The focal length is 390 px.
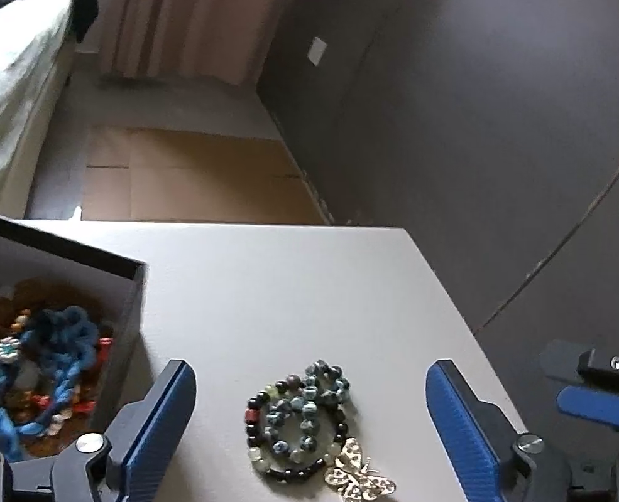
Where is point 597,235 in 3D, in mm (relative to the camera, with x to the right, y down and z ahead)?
(448, -28, 481)

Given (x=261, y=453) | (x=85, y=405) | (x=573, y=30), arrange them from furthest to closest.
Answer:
(x=573, y=30)
(x=261, y=453)
(x=85, y=405)

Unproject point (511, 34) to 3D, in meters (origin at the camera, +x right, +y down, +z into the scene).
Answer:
(0.391, -0.425, 0.591)

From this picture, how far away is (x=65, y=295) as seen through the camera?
0.176 m

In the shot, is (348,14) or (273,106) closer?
(348,14)

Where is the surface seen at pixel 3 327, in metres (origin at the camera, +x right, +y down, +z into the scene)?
(-0.154, 0.037, 0.147)

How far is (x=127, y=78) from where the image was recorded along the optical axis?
54.29 inches

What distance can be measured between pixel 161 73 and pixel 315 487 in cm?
157.4

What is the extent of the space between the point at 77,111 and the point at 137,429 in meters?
1.380

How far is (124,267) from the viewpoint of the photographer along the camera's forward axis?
0.174m

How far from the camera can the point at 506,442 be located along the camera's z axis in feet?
0.233

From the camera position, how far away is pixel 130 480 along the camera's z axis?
62 mm

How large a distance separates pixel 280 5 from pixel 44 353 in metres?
1.578

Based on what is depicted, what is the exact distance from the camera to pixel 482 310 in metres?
0.678

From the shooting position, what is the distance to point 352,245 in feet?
1.121

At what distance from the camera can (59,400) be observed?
132 millimetres

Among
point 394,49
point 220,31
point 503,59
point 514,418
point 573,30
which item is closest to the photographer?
point 514,418

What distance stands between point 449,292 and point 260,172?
710 mm

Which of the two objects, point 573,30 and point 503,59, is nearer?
point 573,30

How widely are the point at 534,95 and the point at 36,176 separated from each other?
3.842 ft

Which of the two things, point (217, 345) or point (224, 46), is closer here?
point (217, 345)

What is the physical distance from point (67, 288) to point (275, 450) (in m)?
0.142

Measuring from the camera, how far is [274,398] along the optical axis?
0.211m
